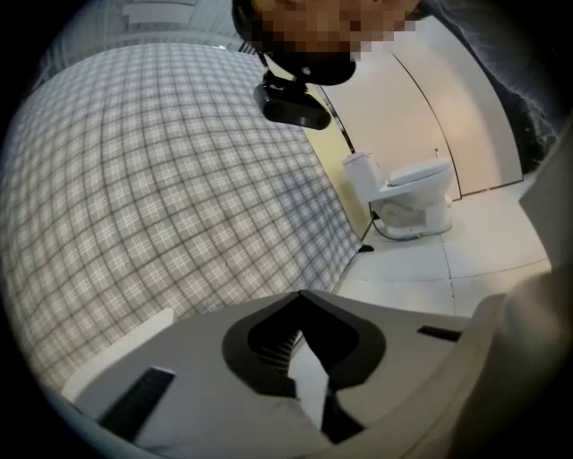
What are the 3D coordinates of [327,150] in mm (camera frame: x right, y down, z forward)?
(231, -538, 838)

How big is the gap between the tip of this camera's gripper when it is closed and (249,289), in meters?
0.335

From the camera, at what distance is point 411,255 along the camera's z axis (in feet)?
1.943

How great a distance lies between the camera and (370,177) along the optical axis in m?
0.683

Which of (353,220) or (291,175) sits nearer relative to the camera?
(291,175)

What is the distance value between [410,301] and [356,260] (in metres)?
0.410

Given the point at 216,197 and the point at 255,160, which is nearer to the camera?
the point at 216,197

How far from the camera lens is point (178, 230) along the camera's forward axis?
0.286 m

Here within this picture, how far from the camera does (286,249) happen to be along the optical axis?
19.65 inches

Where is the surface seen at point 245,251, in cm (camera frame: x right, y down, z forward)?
(-14.6, 7.0, 39.8)

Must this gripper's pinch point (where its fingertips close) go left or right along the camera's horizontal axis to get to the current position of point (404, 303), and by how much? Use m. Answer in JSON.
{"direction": "right", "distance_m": 0.444}

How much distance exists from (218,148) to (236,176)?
0.385ft

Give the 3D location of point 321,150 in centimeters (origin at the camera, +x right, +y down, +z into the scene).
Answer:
(18.4, -50.8, 79.6)

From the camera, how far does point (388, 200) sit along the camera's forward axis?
72.7cm

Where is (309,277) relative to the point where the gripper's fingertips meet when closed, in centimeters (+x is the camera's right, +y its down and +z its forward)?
(5.9, 15.1, 43.6)

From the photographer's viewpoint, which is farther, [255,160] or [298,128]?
[298,128]

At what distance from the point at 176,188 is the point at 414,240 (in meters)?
1.127

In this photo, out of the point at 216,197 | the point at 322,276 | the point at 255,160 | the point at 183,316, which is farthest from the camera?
the point at 322,276

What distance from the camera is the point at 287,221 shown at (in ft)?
1.720

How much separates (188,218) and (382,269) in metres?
0.857

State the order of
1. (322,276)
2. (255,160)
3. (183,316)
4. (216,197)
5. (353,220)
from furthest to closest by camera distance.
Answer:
(353,220) > (322,276) > (255,160) > (216,197) > (183,316)

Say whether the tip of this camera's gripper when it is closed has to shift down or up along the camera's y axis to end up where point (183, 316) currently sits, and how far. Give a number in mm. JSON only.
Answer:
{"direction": "down", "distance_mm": 172}

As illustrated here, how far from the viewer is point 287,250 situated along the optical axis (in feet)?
1.646

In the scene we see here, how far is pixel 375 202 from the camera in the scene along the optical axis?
793mm

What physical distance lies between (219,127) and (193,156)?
0.161m

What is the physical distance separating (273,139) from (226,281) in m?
0.597

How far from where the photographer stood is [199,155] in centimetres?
33.7
